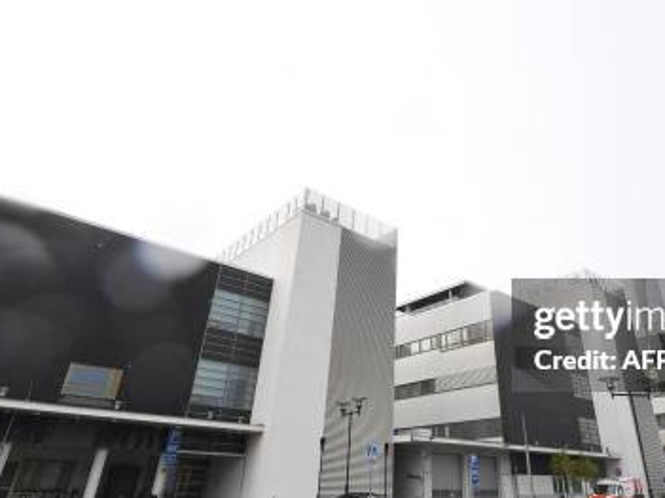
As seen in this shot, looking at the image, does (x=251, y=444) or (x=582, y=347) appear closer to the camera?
(x=251, y=444)

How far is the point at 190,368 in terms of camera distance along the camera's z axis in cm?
3189

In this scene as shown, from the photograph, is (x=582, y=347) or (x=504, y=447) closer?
(x=504, y=447)

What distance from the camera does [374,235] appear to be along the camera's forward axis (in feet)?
131

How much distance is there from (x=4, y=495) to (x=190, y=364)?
10.6m

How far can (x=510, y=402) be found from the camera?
4290cm

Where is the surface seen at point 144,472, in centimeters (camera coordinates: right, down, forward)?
(-1080, 1324, 3384)

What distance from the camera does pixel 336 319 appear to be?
34998 mm

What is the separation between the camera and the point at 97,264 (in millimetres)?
30877

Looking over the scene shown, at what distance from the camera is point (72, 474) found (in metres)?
32.3

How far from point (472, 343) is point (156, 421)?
2813 centimetres

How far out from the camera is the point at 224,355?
110ft

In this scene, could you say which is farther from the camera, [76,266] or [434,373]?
[434,373]

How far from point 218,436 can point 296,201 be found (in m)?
16.0

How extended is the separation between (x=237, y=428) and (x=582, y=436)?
35137mm

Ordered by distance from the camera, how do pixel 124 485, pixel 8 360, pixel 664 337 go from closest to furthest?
1. pixel 8 360
2. pixel 124 485
3. pixel 664 337

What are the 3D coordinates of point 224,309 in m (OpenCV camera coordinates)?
(-6.51, 3.74, 34.20)

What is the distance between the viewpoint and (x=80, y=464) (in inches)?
1282

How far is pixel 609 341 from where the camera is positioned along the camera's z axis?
53491 mm

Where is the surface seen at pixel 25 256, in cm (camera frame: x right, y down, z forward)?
(-1529, 24, 2881)

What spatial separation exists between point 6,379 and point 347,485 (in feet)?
59.6

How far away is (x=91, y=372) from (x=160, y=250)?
7.72 m

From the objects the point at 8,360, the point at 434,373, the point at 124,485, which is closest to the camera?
the point at 8,360
